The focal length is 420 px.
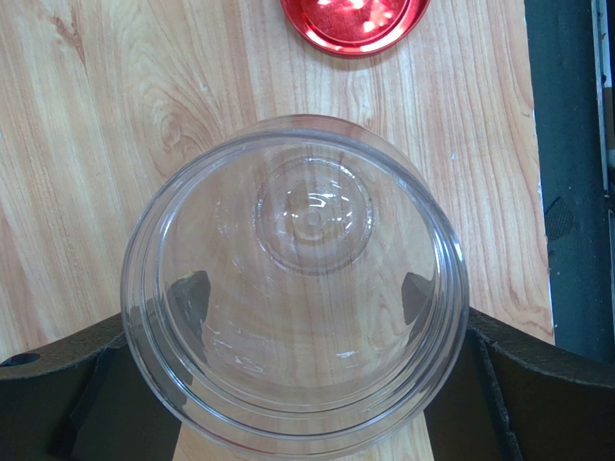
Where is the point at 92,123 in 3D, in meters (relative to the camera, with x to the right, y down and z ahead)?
(-0.103, -0.051, 0.198)

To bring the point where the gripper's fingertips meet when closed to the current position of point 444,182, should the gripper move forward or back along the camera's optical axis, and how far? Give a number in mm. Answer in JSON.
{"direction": "forward", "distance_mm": 45}

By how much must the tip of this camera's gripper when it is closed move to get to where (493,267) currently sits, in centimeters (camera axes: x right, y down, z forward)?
(9.0, -0.2, 5.0)

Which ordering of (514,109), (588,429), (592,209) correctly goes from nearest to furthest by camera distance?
1. (588,429)
2. (514,109)
3. (592,209)

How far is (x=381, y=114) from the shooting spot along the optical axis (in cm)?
19.1

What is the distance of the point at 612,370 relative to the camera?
74mm

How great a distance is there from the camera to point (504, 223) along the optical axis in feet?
0.64

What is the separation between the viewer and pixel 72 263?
209 mm

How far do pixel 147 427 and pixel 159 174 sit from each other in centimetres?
13.2

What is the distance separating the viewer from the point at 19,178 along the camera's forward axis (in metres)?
0.20

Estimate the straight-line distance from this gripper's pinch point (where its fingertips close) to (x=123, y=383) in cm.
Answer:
7.6

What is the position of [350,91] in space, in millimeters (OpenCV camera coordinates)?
(19, -63, 190)

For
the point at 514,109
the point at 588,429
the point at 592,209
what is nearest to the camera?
the point at 588,429

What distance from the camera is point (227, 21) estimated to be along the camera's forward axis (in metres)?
0.19

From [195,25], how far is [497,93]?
0.14 m

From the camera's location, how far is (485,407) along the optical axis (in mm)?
83

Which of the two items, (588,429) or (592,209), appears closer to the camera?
(588,429)

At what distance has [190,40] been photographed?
0.19 meters

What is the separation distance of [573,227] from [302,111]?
0.492 feet

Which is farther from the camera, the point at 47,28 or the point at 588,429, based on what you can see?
the point at 47,28

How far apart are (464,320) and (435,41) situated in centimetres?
13.7

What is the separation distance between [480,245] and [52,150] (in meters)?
0.21

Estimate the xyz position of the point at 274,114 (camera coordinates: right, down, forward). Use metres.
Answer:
(-0.015, -0.054, 0.193)

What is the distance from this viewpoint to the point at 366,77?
188mm

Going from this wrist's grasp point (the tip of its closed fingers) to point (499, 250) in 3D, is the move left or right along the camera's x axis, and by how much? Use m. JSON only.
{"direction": "right", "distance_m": 0.092}

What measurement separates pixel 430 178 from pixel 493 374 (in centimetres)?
12.8
